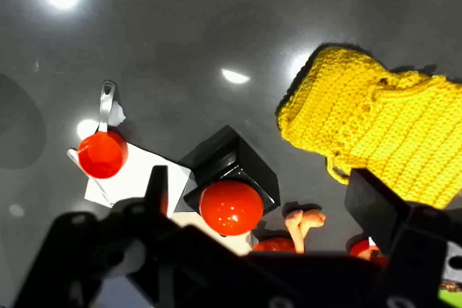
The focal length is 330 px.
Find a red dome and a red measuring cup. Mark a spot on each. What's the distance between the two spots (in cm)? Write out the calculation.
Red dome: at (231, 207), depth ≈ 43.1 cm
Red measuring cup: at (102, 156), depth ≈ 52.4 cm
Gap across the image ≈ 20.4 cm
Depth gap = 52.4 − 43.1 = 9.3 cm
Distance = √(gap across the image² + depth gap²) = √(20.4² + 9.3²) = 22.4 cm
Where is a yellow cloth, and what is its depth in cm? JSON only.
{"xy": [389, 121], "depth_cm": 42.1}
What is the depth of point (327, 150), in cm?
45.8
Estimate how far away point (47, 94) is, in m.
0.513
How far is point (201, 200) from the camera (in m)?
0.456
